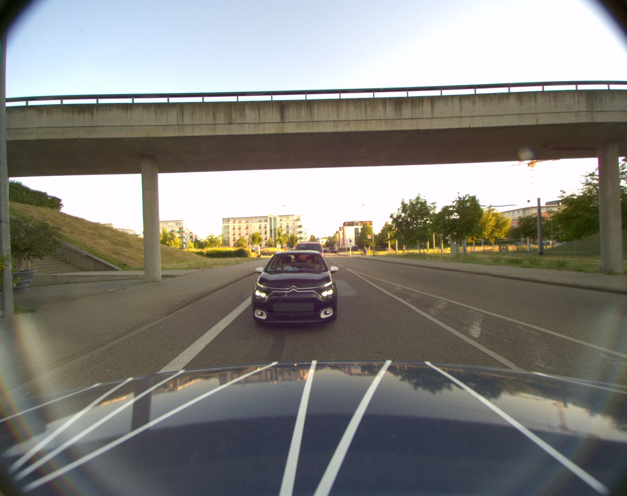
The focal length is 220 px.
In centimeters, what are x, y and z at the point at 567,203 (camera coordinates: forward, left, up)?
(2275, -2610, 481)

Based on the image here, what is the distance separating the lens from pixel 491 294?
24.2 ft

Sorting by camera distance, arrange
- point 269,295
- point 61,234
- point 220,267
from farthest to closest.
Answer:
point 220,267, point 61,234, point 269,295

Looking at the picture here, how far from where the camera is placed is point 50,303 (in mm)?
6922

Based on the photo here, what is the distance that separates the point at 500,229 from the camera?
4449 centimetres

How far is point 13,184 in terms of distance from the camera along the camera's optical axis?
1721 centimetres

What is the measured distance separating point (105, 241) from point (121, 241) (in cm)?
209

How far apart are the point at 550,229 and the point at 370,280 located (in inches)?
1301

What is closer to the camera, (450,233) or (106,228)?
(450,233)

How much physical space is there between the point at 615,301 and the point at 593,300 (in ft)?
1.38

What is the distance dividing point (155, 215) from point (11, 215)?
14995 mm

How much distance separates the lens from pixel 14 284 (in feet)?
16.6

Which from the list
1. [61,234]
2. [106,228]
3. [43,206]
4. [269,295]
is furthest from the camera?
[106,228]

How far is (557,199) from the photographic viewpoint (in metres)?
24.5

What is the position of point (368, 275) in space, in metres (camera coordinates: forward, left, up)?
(12.31, -3.03, -1.42)

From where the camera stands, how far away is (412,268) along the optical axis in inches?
654

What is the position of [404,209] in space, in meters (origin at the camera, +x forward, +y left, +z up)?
(28.26, -11.48, 5.30)

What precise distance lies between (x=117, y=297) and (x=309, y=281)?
7207 mm

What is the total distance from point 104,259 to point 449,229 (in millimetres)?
28734

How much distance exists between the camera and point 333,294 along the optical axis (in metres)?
4.27

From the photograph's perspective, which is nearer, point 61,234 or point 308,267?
point 308,267

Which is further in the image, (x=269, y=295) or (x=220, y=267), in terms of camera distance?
(x=220, y=267)

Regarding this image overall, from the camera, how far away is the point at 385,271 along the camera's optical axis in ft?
47.8
